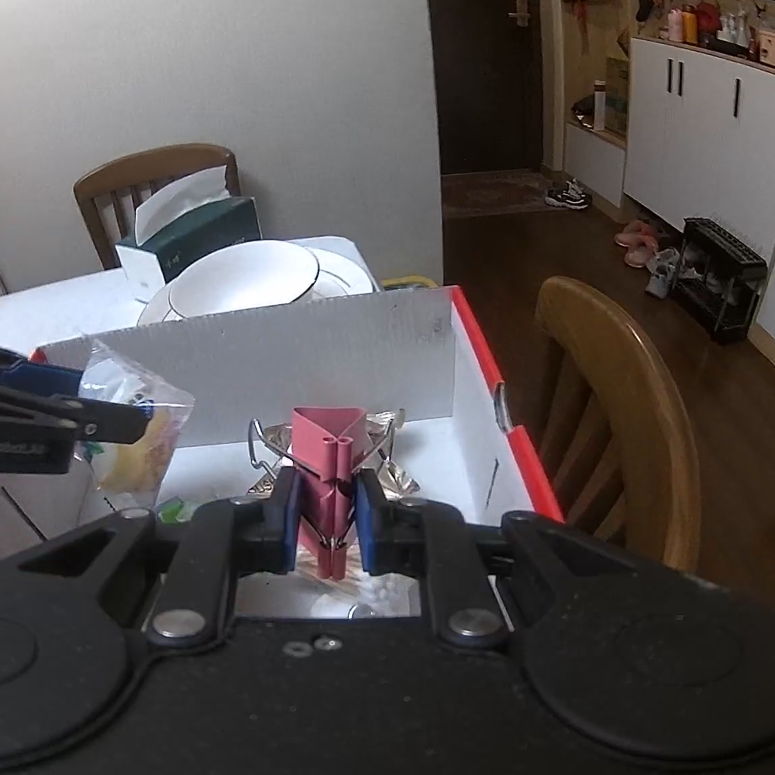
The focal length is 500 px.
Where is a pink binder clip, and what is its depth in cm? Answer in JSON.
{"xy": [330, 441], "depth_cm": 12.8}
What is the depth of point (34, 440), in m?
0.143
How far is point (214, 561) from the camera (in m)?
0.071
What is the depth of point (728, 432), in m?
1.131
